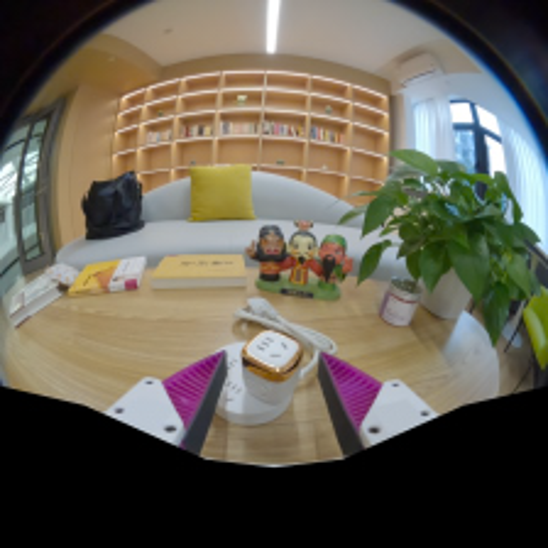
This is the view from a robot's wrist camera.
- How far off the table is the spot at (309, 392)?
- Its height is 0 mm.
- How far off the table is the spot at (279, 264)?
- It's 50 mm up.
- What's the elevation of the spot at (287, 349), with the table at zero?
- It's 89 mm up.
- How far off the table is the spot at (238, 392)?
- It's 30 mm up.
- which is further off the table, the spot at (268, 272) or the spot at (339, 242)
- The spot at (339, 242) is higher.
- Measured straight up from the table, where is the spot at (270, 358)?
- It's 89 mm up.
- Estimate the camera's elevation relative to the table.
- It's 217 mm up.
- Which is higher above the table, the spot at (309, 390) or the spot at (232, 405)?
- The spot at (232, 405) is higher.
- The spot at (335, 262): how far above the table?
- It's 76 mm up.
